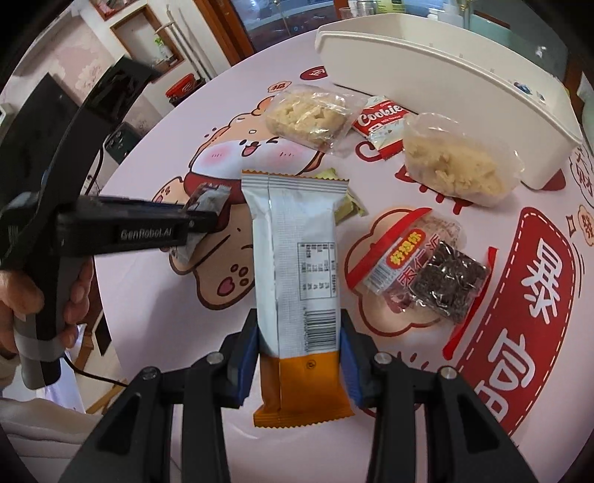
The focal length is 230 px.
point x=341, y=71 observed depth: 210 millimetres
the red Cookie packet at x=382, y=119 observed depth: 176 millimetres
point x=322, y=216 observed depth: 107 millimetres
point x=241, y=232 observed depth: 187 millimetres
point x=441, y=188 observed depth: 141 millimetres
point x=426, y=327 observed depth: 122 millimetres
